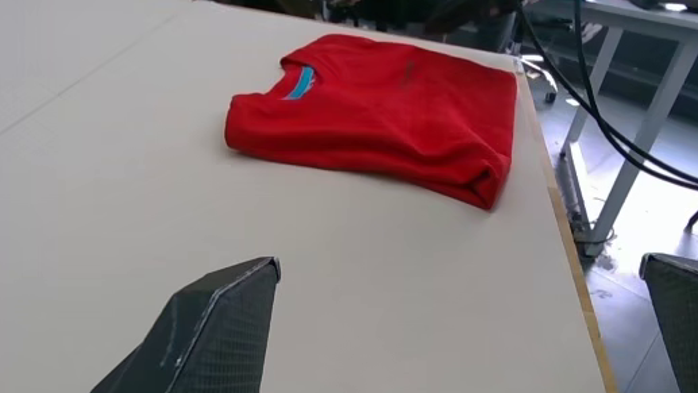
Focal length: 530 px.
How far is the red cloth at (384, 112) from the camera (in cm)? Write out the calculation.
Real span: about 20.8 cm
Edges: (273, 87), (510, 141)
Span in the image = sqrt((510 - 273)^2 + (141 - 87)^2) = 243 px
Depth = focal length * real span / span in the image = 530 * 20.8 / 243 = 45.4 cm
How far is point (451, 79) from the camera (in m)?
0.533
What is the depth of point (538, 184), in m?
0.403
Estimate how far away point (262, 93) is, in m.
0.436
